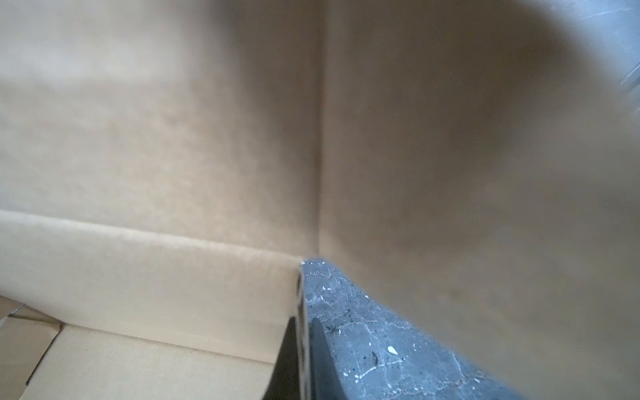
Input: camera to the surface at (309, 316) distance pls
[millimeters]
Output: Depth: 238 millimeters.
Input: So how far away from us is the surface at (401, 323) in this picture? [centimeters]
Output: Roughly 23.2 centimeters.
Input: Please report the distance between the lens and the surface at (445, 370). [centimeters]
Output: Approximately 21.0 centimeters.
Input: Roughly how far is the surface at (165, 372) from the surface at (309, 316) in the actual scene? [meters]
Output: Best guess: 0.154 meters.
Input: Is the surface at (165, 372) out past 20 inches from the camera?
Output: no
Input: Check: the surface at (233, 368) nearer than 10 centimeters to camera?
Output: no
